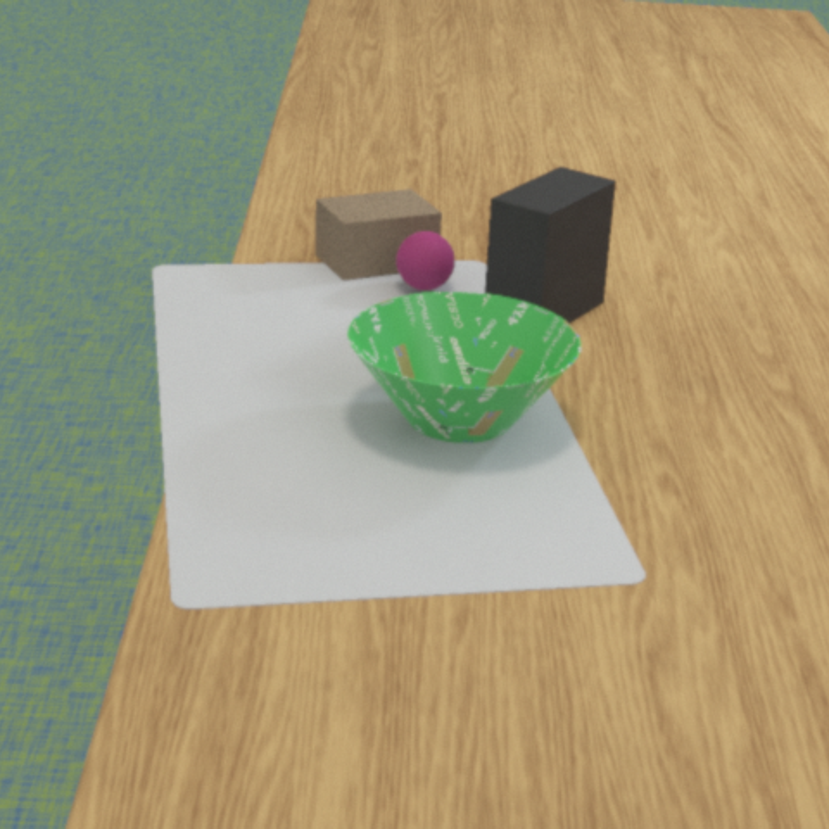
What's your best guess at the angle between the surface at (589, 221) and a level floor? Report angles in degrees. 90
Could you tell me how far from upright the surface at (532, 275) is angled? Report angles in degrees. 0
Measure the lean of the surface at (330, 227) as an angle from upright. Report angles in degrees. 1
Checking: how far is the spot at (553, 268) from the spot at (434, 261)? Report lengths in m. 0.096
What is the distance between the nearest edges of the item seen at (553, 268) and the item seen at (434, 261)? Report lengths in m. 0.045
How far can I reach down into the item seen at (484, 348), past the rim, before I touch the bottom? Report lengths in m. 0.050
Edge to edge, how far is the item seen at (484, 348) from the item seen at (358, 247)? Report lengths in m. 0.150
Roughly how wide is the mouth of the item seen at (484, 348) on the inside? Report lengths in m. 0.130
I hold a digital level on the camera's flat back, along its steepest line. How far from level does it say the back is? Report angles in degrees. 63
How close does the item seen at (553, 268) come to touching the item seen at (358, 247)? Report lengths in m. 0.077
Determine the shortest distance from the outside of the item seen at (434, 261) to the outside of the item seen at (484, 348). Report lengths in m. 0.115
